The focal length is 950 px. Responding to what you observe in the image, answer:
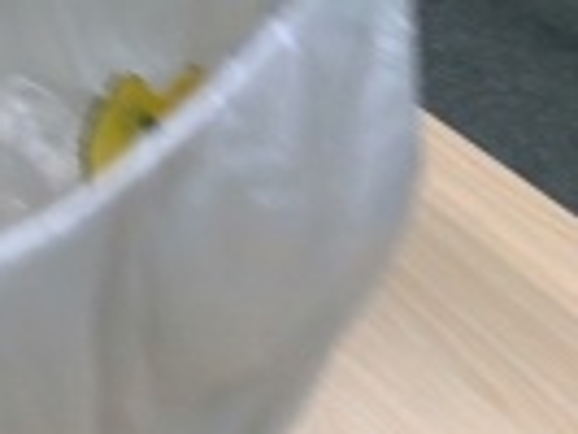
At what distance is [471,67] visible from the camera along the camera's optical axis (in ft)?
5.089

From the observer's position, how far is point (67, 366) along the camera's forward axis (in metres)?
0.177

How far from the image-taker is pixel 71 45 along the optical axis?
1.113ft

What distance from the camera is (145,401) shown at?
209 mm

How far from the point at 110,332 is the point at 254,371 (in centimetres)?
6.6

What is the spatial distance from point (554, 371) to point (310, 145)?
0.273 meters

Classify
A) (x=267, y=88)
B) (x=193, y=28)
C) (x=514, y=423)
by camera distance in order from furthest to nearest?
(x=514, y=423) → (x=193, y=28) → (x=267, y=88)

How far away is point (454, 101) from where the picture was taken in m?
1.498

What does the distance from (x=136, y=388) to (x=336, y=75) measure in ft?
0.262

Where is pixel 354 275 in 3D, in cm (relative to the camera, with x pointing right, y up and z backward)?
(1.6, -1.5, -24.2)

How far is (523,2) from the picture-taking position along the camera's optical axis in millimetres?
1672

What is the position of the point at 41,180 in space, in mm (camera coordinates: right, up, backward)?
(-95, 14, -354)

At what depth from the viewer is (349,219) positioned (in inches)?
8.89

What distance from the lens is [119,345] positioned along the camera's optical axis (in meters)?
0.188

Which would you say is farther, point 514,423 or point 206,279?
point 514,423

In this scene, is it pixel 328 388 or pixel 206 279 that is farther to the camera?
pixel 328 388

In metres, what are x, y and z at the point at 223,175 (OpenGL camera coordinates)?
(-0.013, 0.008, -0.182)

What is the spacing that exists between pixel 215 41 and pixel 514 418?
0.218 meters

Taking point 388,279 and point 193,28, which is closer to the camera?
point 193,28

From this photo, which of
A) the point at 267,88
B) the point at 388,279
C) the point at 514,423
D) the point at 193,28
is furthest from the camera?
the point at 388,279

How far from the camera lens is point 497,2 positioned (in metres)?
1.667

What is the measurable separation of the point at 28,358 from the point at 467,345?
30.1 cm

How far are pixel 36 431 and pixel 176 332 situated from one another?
36 millimetres
